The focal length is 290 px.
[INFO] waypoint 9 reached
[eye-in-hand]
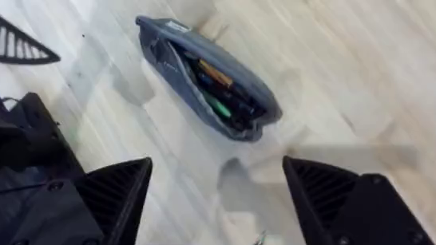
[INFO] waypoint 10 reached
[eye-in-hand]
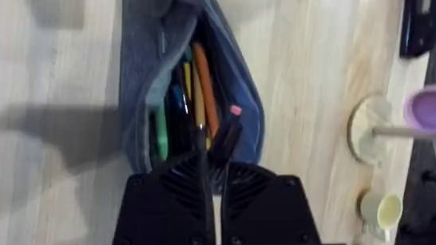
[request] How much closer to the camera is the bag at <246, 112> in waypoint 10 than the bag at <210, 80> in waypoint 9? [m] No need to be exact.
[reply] 0.13 m
